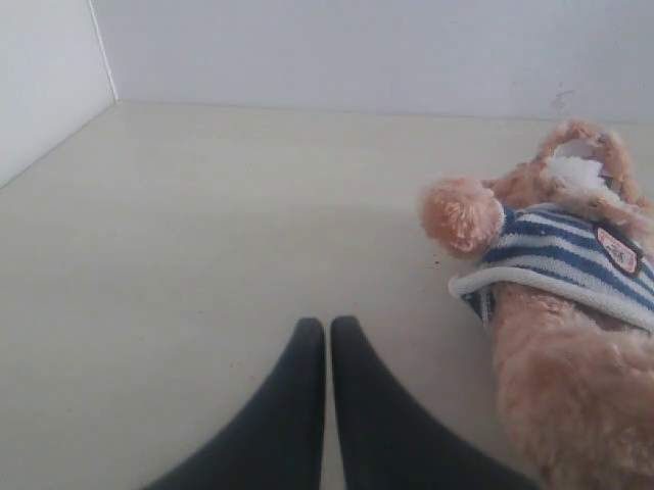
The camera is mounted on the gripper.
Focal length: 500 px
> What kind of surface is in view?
A plain, pale flat surface with white walls
> How far from the camera would you say the point at (571, 219) is? Round it.
Around 31 cm.
> Please tell me the depth of the teddy bear at (567, 307) as seen from the camera. Round it.
Around 26 cm.
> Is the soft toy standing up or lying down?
Lying down
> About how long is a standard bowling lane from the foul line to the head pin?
About 18 metres (60 feet)
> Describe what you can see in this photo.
A fluffy pinkish plush toy in a blue and white striped top lies on the right side of a pale, flat surface. White walls rise at the back and left, and the rest of the surface is mostly empty. Two dark gripper fingers reach in from the bottom of the view.
